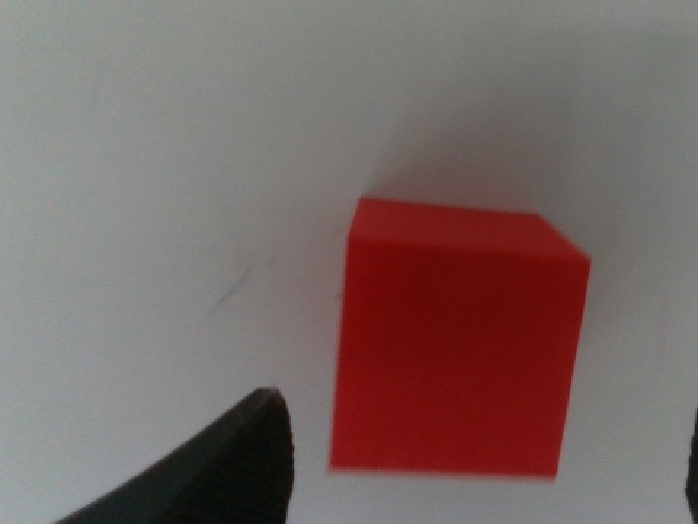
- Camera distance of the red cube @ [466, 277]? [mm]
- Estimated at 129 millimetres.
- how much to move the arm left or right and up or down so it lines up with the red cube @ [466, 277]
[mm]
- Translate 4 millimetres to the left and 24 millimetres up.
